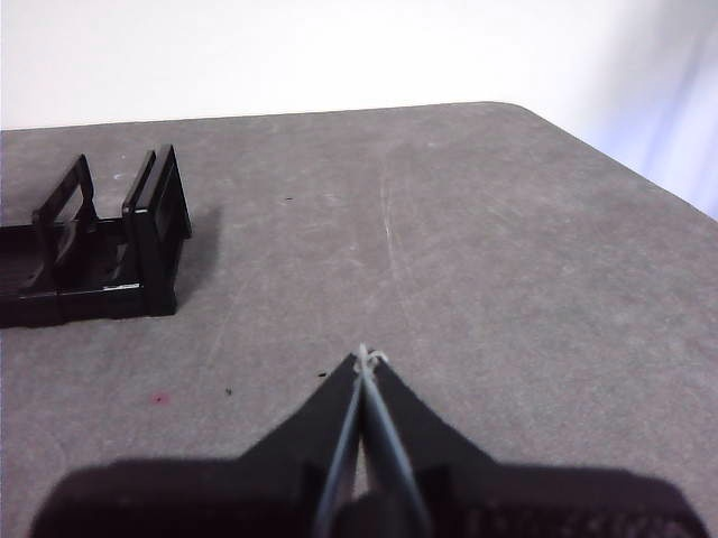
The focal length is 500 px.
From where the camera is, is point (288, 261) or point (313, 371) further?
point (288, 261)

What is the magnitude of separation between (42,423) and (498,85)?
71.1 cm

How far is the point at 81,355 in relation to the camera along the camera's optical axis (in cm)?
30.4

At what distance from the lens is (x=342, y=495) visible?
0.321 feet

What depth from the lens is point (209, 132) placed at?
0.654 m

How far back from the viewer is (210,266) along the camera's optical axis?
0.388m

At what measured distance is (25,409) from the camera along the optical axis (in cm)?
26.9

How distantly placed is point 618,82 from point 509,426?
0.732 m

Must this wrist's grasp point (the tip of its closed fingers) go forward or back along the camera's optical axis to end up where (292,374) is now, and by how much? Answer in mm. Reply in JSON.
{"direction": "forward", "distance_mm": 158}

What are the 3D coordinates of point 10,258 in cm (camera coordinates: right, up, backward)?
(-27.2, 0.7, -38.6)

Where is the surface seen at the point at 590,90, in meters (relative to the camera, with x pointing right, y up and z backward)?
(0.349, 0.279, -0.798)

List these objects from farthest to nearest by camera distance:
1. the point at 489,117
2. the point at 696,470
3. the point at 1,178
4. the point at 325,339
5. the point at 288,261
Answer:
the point at 489,117, the point at 1,178, the point at 288,261, the point at 325,339, the point at 696,470

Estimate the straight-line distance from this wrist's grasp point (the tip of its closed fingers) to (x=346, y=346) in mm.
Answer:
181

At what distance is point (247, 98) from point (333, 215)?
333mm

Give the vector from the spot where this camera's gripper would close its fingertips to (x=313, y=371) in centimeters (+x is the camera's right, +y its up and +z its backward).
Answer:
(-3.2, -3.5, -16.1)

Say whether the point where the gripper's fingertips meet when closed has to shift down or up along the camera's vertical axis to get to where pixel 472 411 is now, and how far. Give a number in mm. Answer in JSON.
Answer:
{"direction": "down", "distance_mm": 52}

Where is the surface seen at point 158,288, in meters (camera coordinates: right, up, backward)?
(-0.135, -0.014, -0.328)

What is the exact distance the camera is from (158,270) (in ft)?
1.056

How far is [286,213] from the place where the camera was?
465 mm

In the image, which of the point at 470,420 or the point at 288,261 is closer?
the point at 470,420

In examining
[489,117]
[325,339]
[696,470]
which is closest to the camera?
[696,470]

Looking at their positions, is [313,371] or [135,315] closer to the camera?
[313,371]

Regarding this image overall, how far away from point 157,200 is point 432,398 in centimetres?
21.3

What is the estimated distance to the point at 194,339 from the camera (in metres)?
0.318

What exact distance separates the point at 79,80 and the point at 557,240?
2.013 feet

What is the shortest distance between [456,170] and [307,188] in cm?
16.3

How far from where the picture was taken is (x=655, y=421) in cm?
26.7
